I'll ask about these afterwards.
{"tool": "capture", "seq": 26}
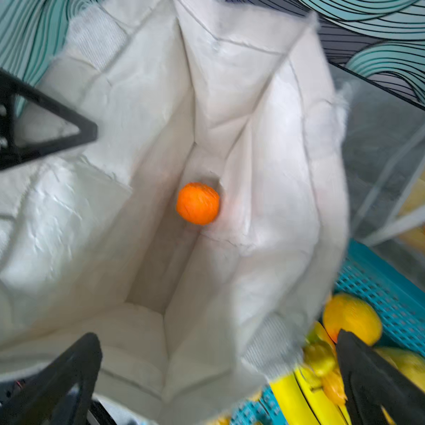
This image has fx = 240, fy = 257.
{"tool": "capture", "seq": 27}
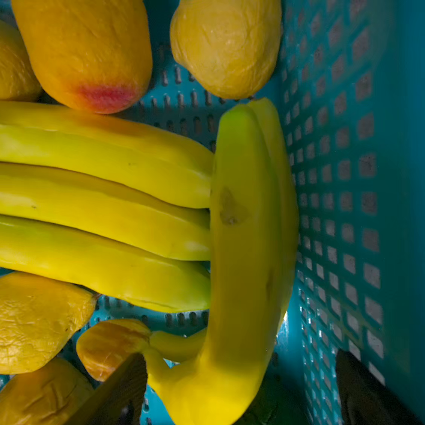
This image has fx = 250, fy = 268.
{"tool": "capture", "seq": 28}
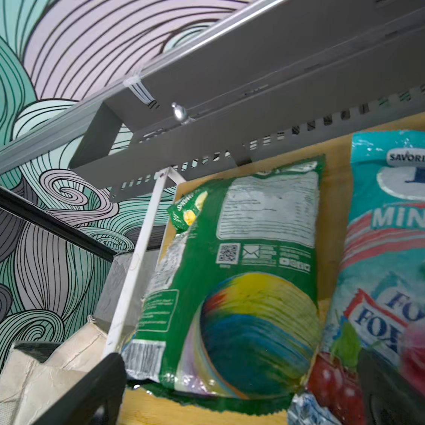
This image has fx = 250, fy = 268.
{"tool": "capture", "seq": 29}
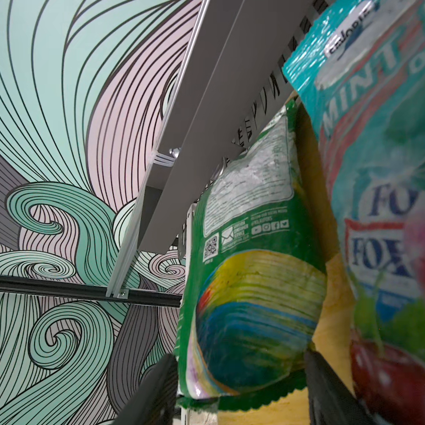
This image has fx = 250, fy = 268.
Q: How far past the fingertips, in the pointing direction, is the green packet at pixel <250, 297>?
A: Approximately 0.9 centimetres
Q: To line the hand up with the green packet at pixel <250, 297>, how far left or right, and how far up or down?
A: 0.6 centimetres to the right, then 2.3 centimetres up
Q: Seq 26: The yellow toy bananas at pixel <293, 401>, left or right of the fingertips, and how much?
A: 9.7 centimetres to the right
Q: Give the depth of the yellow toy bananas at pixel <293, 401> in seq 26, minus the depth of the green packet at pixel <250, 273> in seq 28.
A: 16.2 centimetres
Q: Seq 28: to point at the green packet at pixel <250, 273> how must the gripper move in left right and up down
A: 0.8 centimetres to the right, then 0.8 centimetres up
